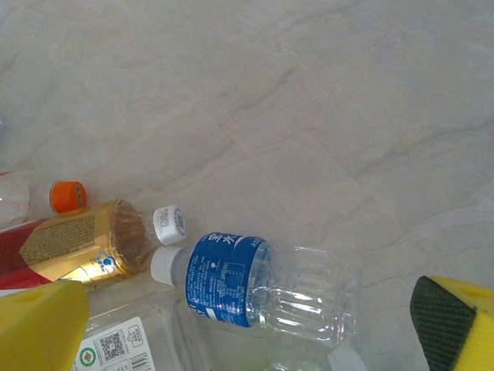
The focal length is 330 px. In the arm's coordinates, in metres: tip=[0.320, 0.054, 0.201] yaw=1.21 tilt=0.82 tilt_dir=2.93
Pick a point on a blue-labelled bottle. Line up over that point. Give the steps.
Blue-labelled bottle: at (242, 283)
Where the gripper would land: (282, 292)
Offset right in the picture ≈ -0.026 m
Offset up in the picture ≈ 0.005 m
Picture right, in the arm's axes = (cos(yaw), sin(yaw)) = (cos(1.21), sin(1.21)) = (0.353, 0.936)
Picture up, in the arm's axes = (-sin(yaw), cos(yaw)) = (-0.936, 0.353)
Move = offset right × picture right + offset up × picture up = -0.026 × (0.353, 0.936) + 0.005 × (-0.936, 0.353) = (-0.014, -0.023) m
New position = tip + move = (0.320, 0.054) + (-0.014, -0.023) = (0.306, 0.031) m
Length of the move = √((-0.014)² + (-0.023)²) = 0.027 m
Already lined up (within 0.02 m)? 0.027 ≥ 0.02, so no
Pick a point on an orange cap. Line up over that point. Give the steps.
Orange cap: at (67, 193)
Where the gripper would land: (282, 292)
Offset right in the picture ≈ -0.195 m
Offset up in the picture ≈ 0.087 m
Picture right, in the arm's axes = (cos(yaw), sin(yaw)) = (cos(1.21), sin(1.21)) = (0.353, 0.936)
Picture up, in the arm's axes = (-sin(yaw), cos(yaw)) = (-0.936, 0.353)
Move = offset right × picture right + offset up × picture up = -0.195 × (0.353, 0.936) + 0.087 × (-0.936, 0.353) = (-0.150, -0.152) m
New position = tip + move = (0.320, 0.054) + (-0.150, -0.152) = (0.170, -0.098) m
Length of the move = √((-0.150)² + (-0.152)²) = 0.214 m
Already lined up (within 0.02 m)? 0.214 ≥ 0.02, so no
